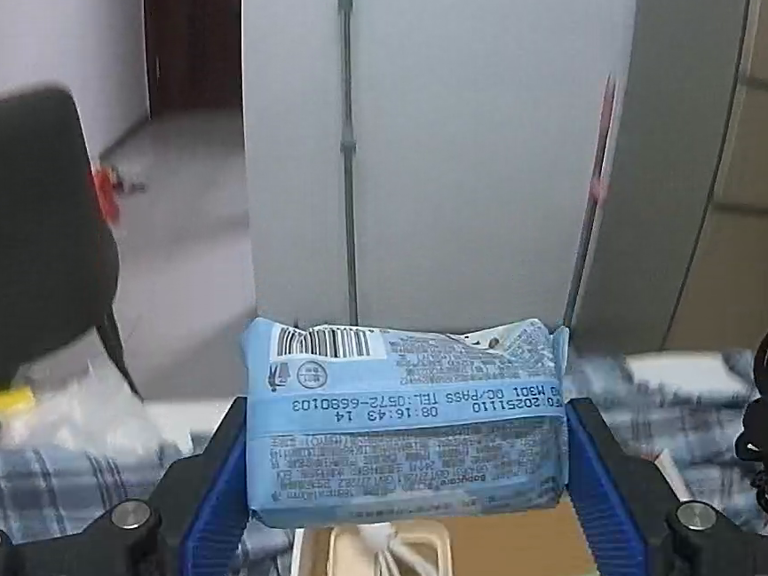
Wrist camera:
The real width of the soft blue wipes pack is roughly 3.7 centimetres.
